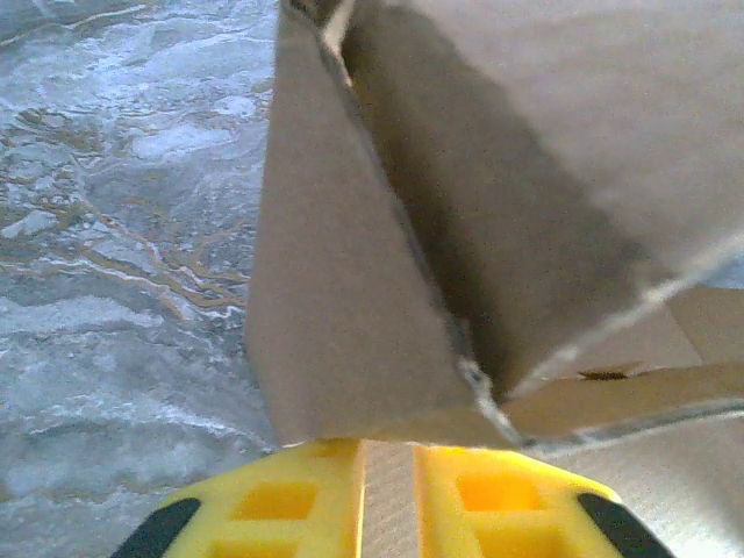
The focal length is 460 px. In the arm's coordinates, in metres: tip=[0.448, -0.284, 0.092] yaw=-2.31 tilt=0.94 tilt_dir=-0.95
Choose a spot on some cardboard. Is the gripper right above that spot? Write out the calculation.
Cardboard: pixel (448, 255)
Where the gripper would land: (384, 451)
Offset right in the image ≈ -0.006 m (measured in the arm's xy plane; from this camera angle, the point appears right of the landing spot)
Offset up in the image ≈ 0.016 m
Image right, in the arm's axes = (cos(yaw), sin(yaw)) = (cos(-2.31), sin(-2.31)) = (-0.674, -0.739)
Image up, in the arm's axes = (-sin(yaw), cos(yaw)) = (0.739, -0.674)
Move = offset right * image right + offset up * image up = -0.006 * (-0.674, -0.739) + 0.016 * (0.739, -0.674) = (0.016, -0.006) m
New position = tip + move = (0.448, -0.284) + (0.016, -0.006) = (0.464, -0.290) m
Length of the move = sqrt(0.016^2 + (-0.006)^2) = 0.017 m
Lined up (within 0.02 m)? 0.017 < 0.02, so yes
